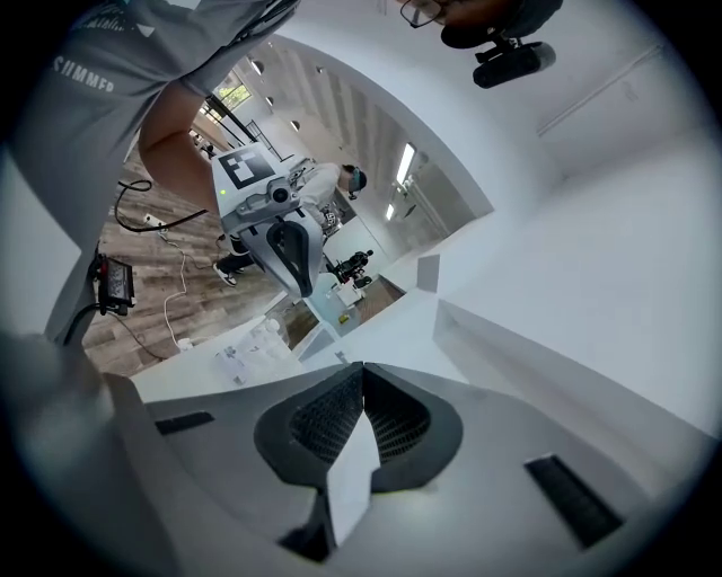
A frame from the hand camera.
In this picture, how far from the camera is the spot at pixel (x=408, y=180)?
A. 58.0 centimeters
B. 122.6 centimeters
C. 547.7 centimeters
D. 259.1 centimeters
D.

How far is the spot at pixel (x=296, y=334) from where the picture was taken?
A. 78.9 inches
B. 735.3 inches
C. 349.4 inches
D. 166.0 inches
A.

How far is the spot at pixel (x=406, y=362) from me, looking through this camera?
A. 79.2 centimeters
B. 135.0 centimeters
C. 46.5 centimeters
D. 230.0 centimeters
A.

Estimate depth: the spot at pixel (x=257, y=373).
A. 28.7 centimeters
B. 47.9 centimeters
B.

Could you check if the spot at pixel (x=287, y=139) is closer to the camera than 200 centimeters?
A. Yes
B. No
B.

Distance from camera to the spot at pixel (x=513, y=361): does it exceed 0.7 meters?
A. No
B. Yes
A.

